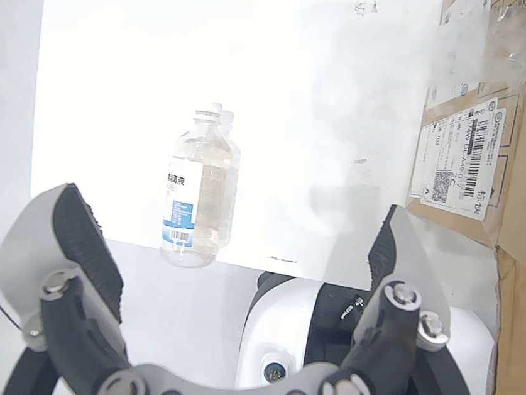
**Question:** would the white label @ [183, 173] be more than 7 cm across
Answer yes or no.
**Answer:** no

**Question:** Give an estimate of the overall length of the white label @ [183, 173].
**Answer:** around 9 cm

